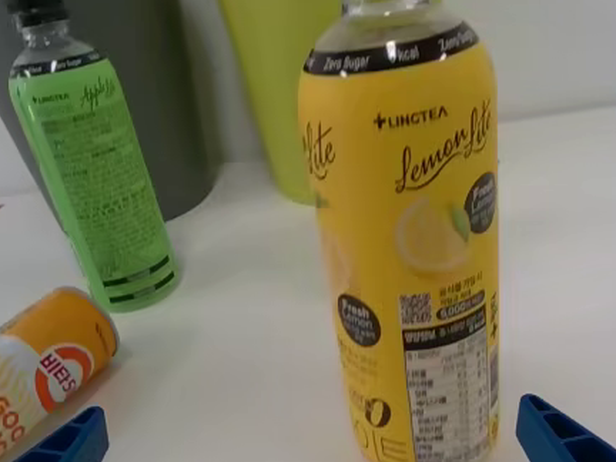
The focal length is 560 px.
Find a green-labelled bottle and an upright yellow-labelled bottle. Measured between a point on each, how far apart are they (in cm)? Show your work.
Green-labelled bottle: pixel (93, 171), depth ~ 33.8 cm
Upright yellow-labelled bottle: pixel (399, 211), depth ~ 16.7 cm
Difference across the image ~ 16.3 cm
Depth difference = 33.8 - 16.7 = 17.1 cm
Straight-line distance = sqrt(difference across the image**2 + depth difference**2) = sqrt(16.3**2 + 17.1**2) = 23.6 cm
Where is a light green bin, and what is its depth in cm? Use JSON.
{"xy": [280, 54], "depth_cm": 43.3}
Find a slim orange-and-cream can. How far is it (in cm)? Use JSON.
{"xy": [39, 361], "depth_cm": 28.1}
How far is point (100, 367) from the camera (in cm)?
31.6
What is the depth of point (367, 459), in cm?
24.3
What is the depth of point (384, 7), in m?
0.16
